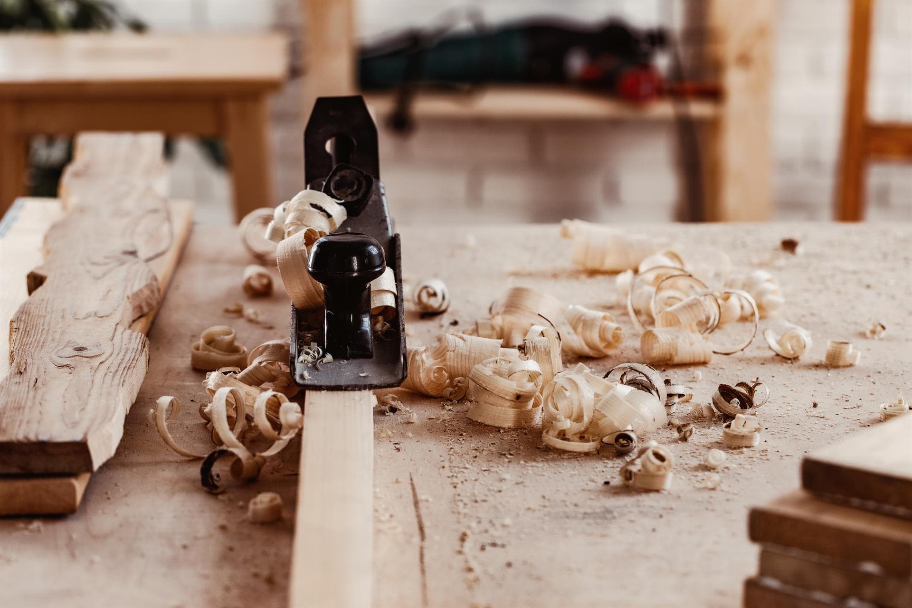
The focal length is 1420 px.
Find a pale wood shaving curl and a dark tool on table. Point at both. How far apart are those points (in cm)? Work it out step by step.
Pale wood shaving curl: pixel (505, 392), depth: about 84.3 cm
Dark tool on table: pixel (348, 257), depth: about 81.2 cm
Gap across the image: about 12.0 cm
Depth gap = 84.3 - 81.2 = 3.1 cm
Total distance = sqrt(gap across the image^2 + depth gap^2) = sqrt(12.0^2 + 3.1^2) = 12.4 cm
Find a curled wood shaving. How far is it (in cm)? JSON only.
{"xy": [556, 316], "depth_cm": 96.8}
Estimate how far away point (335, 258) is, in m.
0.811
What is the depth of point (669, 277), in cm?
99.8
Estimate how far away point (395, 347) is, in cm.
84.3
